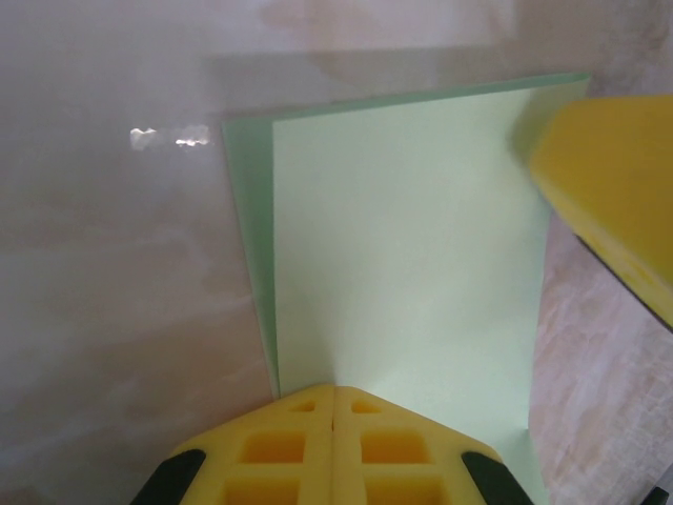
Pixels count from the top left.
- How far apart sideways are the gripper tips and the paper at pixel x=393, y=220, and in what direction in mm? Digits only. Count right as positive.
= 12
- how far do the fingers have to go forward to get to the paper at pixel x=393, y=220
I need it in mm. Digits only.
= 11
